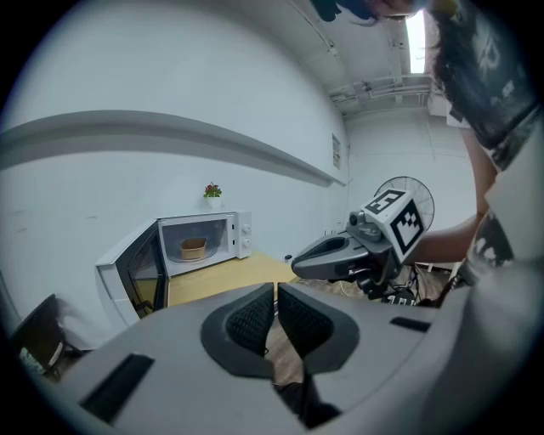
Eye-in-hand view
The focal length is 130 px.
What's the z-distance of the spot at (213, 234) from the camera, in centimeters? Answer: 71.0 cm
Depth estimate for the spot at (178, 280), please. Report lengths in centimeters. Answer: 41.6 cm
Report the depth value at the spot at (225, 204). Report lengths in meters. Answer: 0.905 m
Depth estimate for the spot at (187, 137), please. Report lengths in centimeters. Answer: 65.0 cm
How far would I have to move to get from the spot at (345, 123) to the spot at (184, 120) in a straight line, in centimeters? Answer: 335.4 cm
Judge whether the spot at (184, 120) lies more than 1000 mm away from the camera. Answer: no
